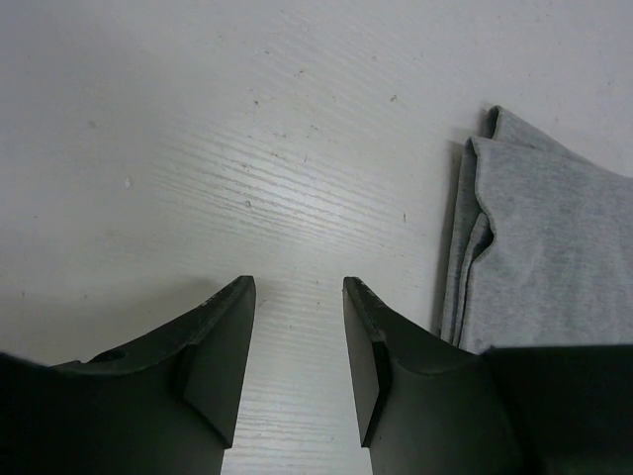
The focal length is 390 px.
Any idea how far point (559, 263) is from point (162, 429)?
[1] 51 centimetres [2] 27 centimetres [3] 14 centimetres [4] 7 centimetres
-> 2
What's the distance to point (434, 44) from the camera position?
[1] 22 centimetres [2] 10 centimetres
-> 1
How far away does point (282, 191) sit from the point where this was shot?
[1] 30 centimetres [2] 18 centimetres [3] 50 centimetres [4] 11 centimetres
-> 2
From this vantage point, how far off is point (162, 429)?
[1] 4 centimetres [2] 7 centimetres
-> 2
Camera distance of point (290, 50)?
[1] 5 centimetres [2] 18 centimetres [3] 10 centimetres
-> 2
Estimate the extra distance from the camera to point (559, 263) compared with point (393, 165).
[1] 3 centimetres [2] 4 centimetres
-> 2
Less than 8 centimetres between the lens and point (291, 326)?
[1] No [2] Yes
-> 1
